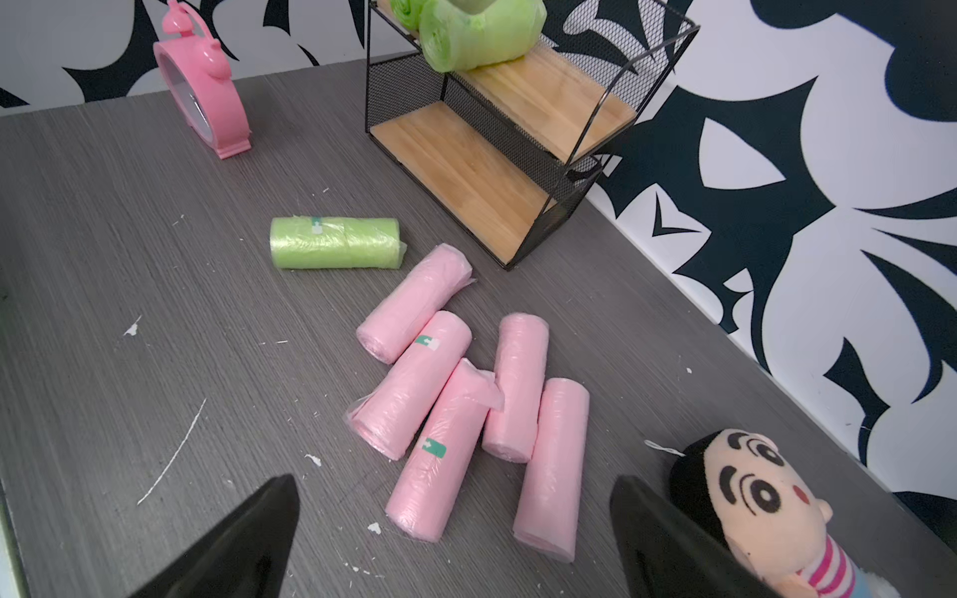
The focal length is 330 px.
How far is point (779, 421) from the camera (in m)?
0.440
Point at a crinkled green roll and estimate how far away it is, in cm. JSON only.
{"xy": [466, 40], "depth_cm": 31.1}
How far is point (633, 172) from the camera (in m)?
0.534
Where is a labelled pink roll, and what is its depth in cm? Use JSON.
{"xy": [546, 518], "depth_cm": 27.6}
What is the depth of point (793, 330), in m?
0.463
